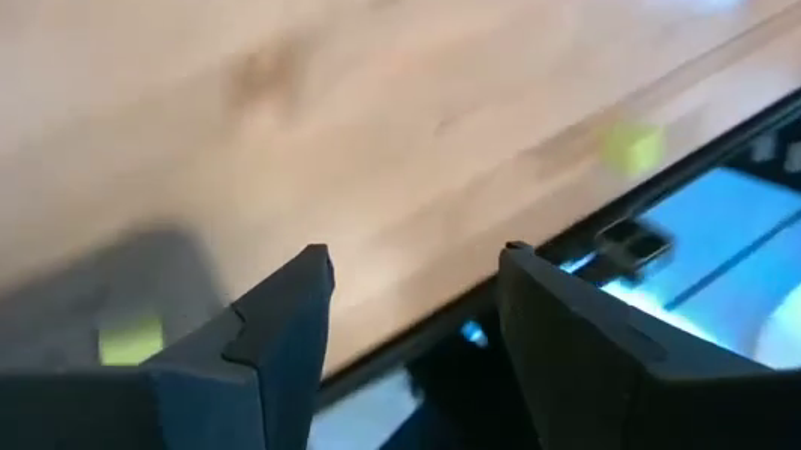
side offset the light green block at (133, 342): Left 13 centimeters
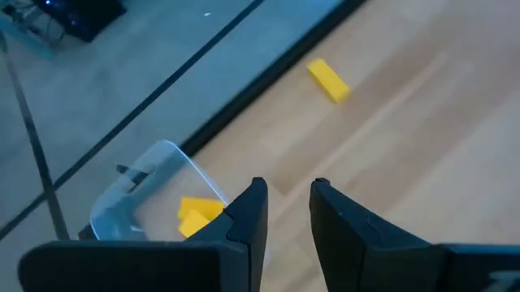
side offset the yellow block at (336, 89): Right 9 centimeters
